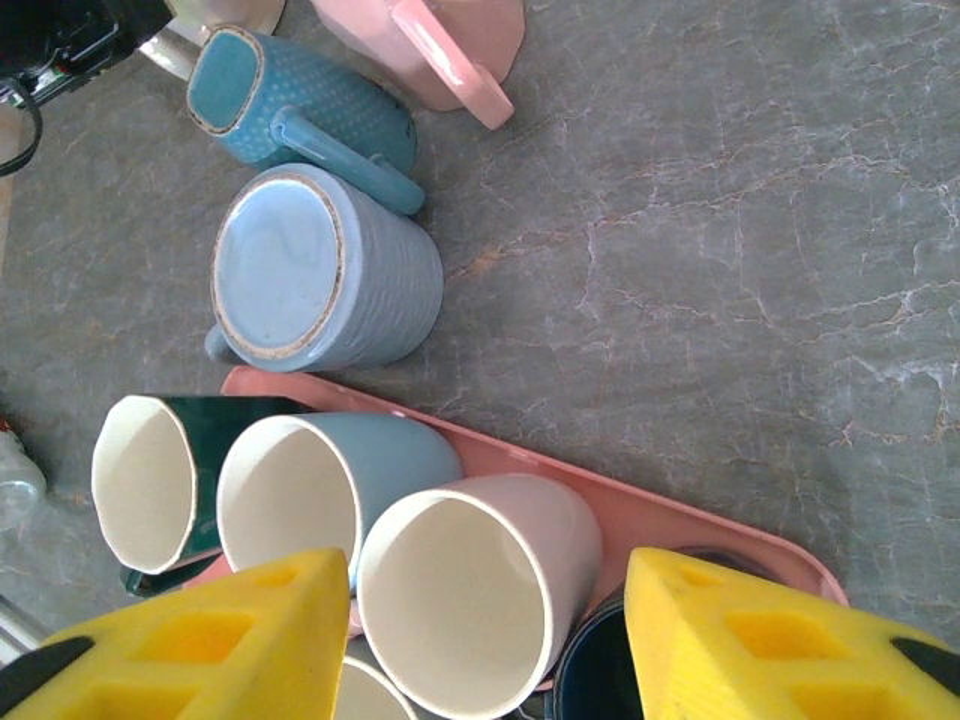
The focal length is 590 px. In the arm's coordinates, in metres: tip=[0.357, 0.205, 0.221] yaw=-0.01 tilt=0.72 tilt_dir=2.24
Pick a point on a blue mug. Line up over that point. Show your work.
Blue mug: pixel (272, 98)
Spot straight below the gripper: (698, 462)
Error right in the picture ≈ -0.167 m
Error up in the picture ≈ 0.170 m
Picture right, in the arm's axes = (cos(yaw), sin(yaw)) = (cos(-0.01), sin(-0.01)) = (1.000, -0.010)
Picture up, in the arm's axes = (-sin(yaw), cos(yaw)) = (0.010, 1.000)
Move = error right * picture right + error up * picture up = -0.167 * (1.000, -0.010) + 0.170 * (0.010, 1.000) = (-0.165, 0.172) m
Target = tip + move = (0.357, 0.205) + (-0.165, 0.172) = (0.192, 0.377) m
Distance to move = sqrt((-0.165)^2 + 0.172^2) = 0.238 m
Lined up to begin with (within 0.02 m)? 0.238 >= 0.02, so no
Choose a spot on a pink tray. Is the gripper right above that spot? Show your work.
Pink tray: pixel (638, 518)
Spot straight below the gripper: (698, 462)
Error right in the picture ≈ -0.028 m
Error up in the picture ≈ -0.027 m
Picture right, in the arm's axes = (cos(yaw), sin(yaw)) = (cos(-0.01), sin(-0.01)) = (1.000, -0.010)
Picture up, in the arm's axes = (-sin(yaw), cos(yaw)) = (0.010, 1.000)
Move = error right * picture right + error up * picture up = -0.028 * (1.000, -0.010) + (-0.027) * (0.010, 1.000) = (-0.028, -0.027) m
Target = tip + move = (0.357, 0.205) + (-0.028, -0.027) = (0.329, 0.178) m
Distance to move = sqrt((-0.028)^2 + (-0.027)^2) = 0.039 m
Lined up (within 0.02 m)? 0.039 >= 0.02, so no
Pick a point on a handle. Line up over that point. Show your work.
Handle: pixel (375, 176)
Spot straight below the gripper: (698, 462)
Error right in the picture ≈ -0.139 m
Error up in the picture ≈ 0.142 m
Picture right, in the arm's axes = (cos(yaw), sin(yaw)) = (cos(-0.01), sin(-0.01)) = (1.000, -0.010)
Picture up, in the arm's axes = (-sin(yaw), cos(yaw)) = (0.010, 1.000)
Move = error right * picture right + error up * picture up = -0.139 * (1.000, -0.010) + 0.142 * (0.010, 1.000) = (-0.138, 0.143) m
Target = tip + move = (0.357, 0.205) + (-0.138, 0.143) = (0.219, 0.348) m
Distance to move = sqrt((-0.138)^2 + 0.143^2) = 0.199 m
Lined up to begin with (within 0.02 m)? 0.199 >= 0.02, so no
